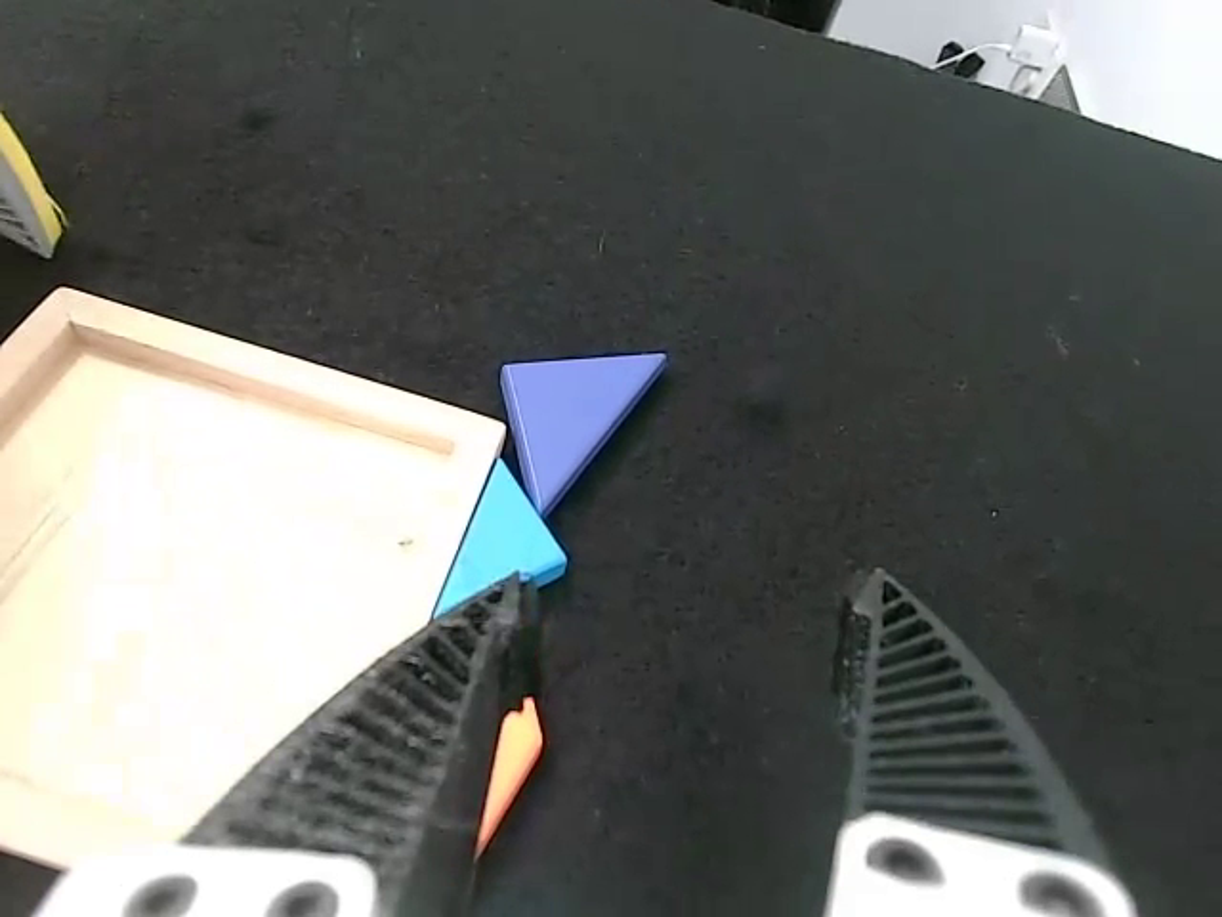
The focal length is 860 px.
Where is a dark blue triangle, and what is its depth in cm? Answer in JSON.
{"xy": [573, 409], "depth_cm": 22.1}
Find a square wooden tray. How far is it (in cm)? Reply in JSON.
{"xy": [268, 388], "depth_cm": 21.4}
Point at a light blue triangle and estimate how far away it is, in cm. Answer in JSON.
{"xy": [501, 547], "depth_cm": 19.5}
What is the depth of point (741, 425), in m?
0.236
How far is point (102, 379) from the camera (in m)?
0.212
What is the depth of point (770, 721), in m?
0.191
